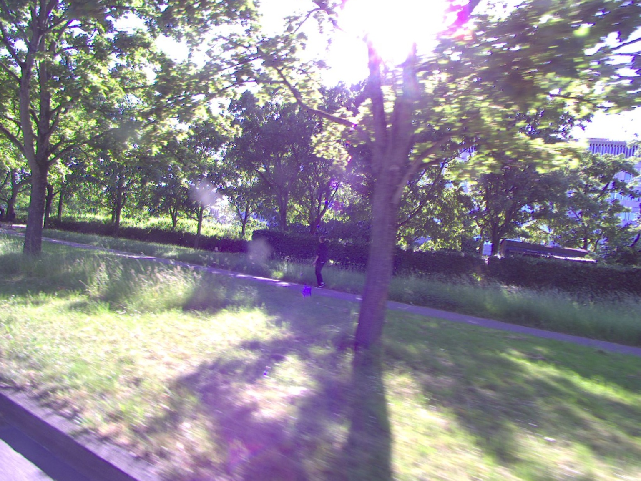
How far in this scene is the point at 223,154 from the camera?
27.4 metres

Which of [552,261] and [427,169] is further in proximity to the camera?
[552,261]

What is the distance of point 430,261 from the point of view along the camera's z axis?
22803mm

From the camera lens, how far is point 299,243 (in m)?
24.7

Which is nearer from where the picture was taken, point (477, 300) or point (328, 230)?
point (477, 300)

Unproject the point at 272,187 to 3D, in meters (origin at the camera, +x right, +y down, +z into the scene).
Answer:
(-3.80, -4.04, 32.39)

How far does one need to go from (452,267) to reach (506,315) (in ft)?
33.3

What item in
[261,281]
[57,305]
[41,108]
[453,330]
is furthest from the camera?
[261,281]

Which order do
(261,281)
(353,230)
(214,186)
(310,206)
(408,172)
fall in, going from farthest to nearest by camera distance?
(353,230) → (310,206) → (214,186) → (261,281) → (408,172)

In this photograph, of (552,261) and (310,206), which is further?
(310,206)

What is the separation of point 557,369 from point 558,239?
29180mm

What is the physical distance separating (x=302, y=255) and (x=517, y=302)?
13617 millimetres

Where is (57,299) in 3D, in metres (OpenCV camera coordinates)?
(-4.47, 0.97, 6.82)

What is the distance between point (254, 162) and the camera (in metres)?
28.1

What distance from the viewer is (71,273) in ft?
28.1

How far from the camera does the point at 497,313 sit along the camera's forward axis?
495 inches

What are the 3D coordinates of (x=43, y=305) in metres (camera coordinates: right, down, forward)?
(-4.22, 0.95, 6.09)

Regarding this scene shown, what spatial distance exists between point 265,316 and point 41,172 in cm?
792

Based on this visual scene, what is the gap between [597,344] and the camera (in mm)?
10182

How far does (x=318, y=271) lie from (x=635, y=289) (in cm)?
1641

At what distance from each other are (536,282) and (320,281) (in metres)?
13.1

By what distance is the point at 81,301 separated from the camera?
6709 millimetres

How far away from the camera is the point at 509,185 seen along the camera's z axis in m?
22.1
